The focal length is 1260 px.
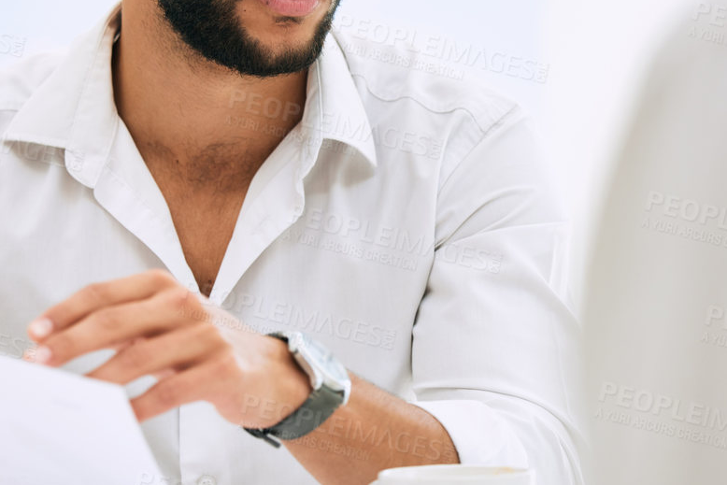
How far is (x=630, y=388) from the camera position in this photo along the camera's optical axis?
1.31 feet

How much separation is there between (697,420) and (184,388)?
30.1 inches

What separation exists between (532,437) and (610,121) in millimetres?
1753

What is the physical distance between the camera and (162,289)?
1.09 m

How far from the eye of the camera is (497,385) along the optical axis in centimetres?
144

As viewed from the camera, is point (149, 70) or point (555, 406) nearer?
point (555, 406)

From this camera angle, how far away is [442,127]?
65.4 inches

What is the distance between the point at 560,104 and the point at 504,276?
172cm

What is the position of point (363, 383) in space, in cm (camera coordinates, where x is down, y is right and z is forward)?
(14, 0, 129)

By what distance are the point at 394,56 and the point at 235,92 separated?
0.80ft

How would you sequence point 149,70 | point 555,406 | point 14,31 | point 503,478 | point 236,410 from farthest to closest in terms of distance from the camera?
point 14,31 → point 149,70 → point 555,406 → point 236,410 → point 503,478

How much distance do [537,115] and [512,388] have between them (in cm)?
179

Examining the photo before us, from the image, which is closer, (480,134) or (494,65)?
(480,134)

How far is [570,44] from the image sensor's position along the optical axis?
3128 mm

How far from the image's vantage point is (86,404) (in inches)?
33.1

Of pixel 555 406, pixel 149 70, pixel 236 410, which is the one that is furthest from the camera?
pixel 149 70

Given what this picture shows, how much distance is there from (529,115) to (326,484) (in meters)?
0.66

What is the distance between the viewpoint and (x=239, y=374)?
1126mm

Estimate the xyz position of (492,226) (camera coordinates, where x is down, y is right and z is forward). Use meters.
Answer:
(-0.02, 0.16, 1.62)

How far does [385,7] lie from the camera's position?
3.01 metres

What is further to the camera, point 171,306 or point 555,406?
point 555,406

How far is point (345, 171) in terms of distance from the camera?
5.35ft

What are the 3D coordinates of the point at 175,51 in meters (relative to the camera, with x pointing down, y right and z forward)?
(-0.26, -0.26, 1.72)
